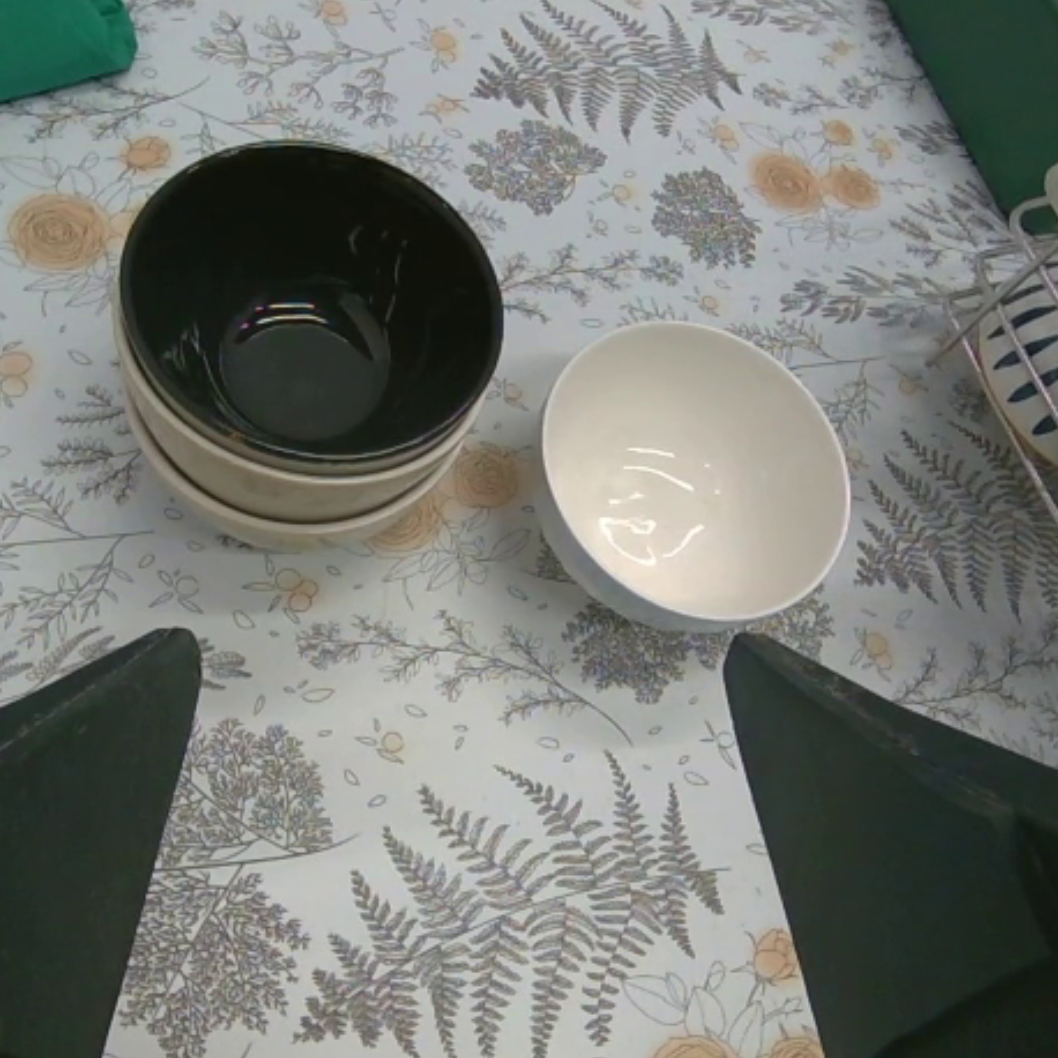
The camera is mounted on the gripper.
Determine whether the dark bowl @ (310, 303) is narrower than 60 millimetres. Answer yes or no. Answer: no
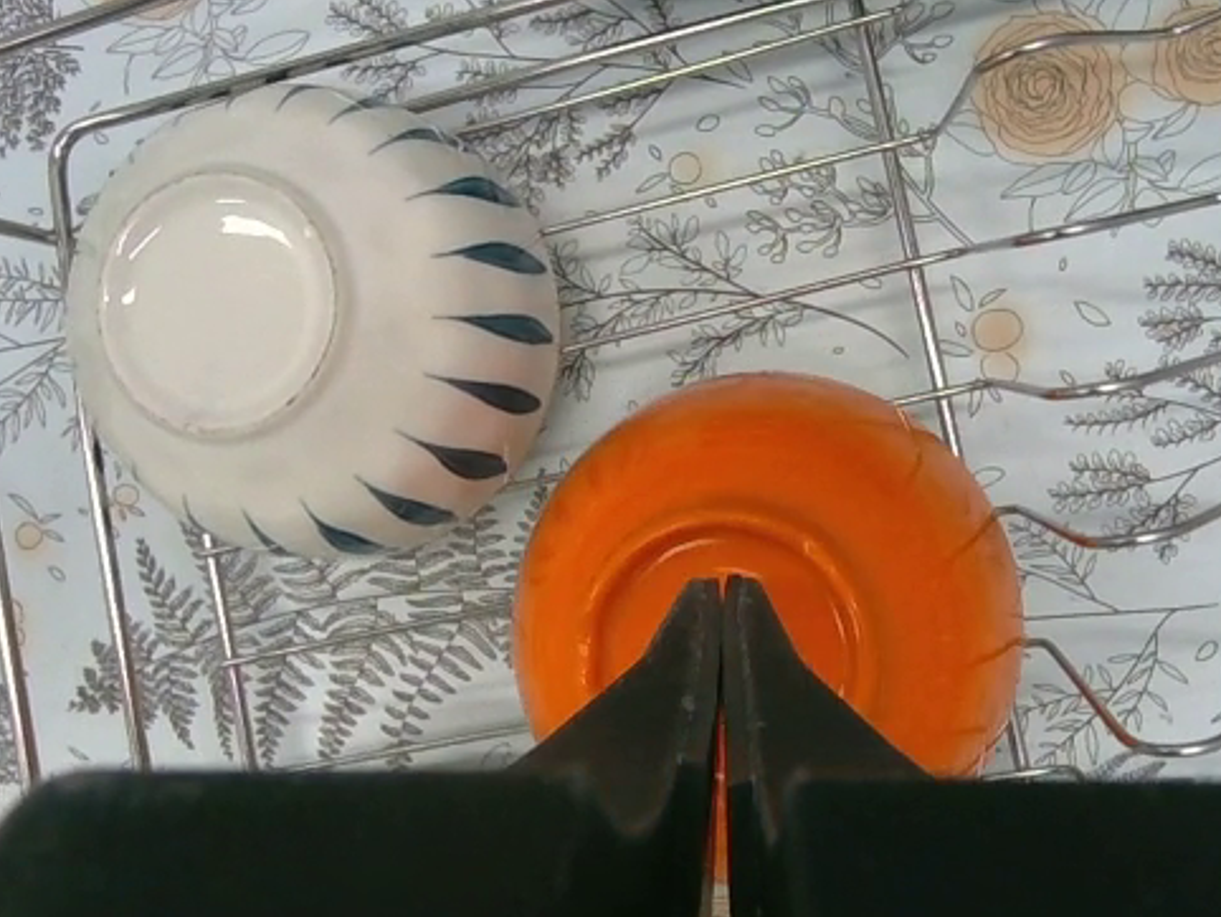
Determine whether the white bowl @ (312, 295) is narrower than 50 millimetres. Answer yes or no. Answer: no
